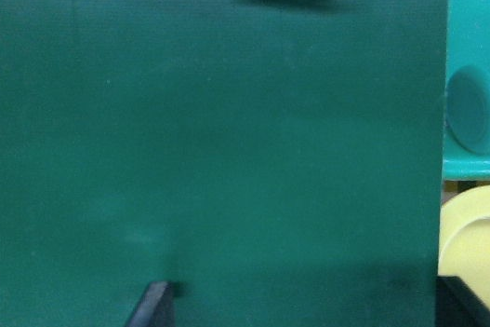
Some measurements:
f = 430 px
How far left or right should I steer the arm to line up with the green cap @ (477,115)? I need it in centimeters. right by 7.6 cm
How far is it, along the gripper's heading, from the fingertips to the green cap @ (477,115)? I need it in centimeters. 3.0 cm
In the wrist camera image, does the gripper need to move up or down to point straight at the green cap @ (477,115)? up
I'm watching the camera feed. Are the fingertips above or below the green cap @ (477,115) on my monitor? below
